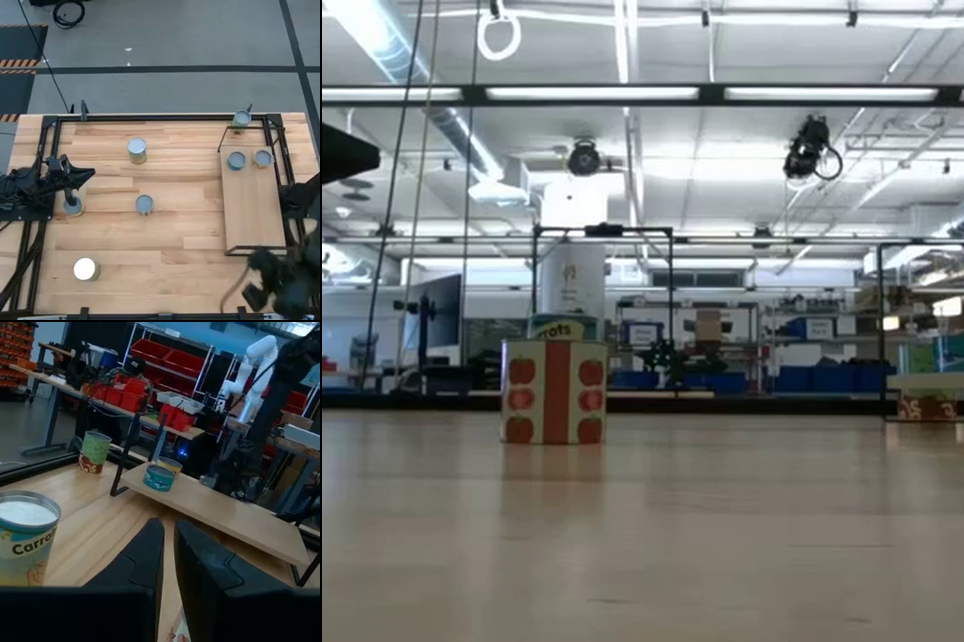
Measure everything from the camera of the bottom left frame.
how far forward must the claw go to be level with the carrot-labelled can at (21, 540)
Roughly 131 mm.
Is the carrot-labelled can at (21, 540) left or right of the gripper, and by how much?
124 mm to the left.
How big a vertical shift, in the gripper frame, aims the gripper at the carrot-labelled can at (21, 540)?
81 mm down.
